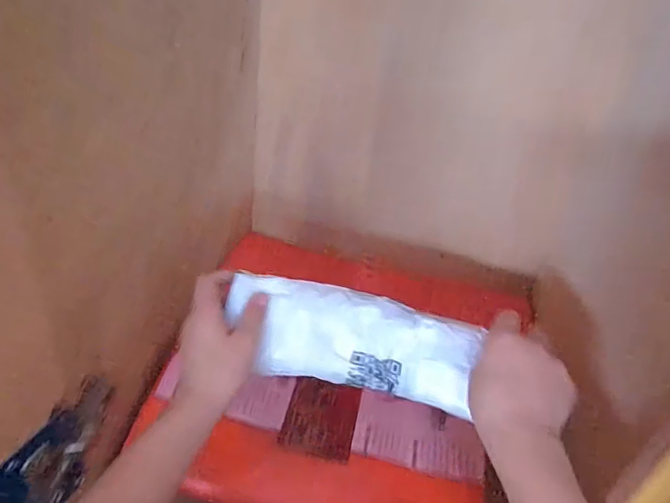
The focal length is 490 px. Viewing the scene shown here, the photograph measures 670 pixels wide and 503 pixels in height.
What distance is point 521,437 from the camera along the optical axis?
12.03 inches

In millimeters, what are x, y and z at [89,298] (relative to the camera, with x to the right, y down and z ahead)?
(-173, 33, 334)

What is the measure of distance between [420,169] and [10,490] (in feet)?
1.834

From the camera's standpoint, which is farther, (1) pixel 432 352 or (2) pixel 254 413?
(2) pixel 254 413

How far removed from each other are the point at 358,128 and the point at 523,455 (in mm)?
468

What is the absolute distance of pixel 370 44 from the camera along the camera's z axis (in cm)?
61.2

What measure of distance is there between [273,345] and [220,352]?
0.176 ft

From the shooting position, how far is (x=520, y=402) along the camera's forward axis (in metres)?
0.317

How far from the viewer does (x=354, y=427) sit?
44.8 centimetres

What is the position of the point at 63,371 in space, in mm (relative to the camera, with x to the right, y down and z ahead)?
(-181, 80, 314)

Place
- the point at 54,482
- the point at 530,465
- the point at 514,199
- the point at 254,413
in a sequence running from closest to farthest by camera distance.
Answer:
the point at 530,465
the point at 54,482
the point at 254,413
the point at 514,199

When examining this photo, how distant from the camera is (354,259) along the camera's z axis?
0.693 metres

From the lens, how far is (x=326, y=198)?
0.683 m

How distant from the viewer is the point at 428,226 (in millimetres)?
680

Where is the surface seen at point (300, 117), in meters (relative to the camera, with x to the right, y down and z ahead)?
(-0.046, -0.178, 0.649)

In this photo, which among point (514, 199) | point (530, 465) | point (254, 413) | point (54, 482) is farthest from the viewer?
point (514, 199)

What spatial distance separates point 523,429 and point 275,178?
464 millimetres

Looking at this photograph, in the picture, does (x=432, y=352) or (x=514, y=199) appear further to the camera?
(x=514, y=199)

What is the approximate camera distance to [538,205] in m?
0.619

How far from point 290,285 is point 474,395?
0.532 ft

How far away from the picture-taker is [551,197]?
61.0 cm

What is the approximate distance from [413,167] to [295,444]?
15.66 inches

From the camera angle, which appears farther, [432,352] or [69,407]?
[432,352]
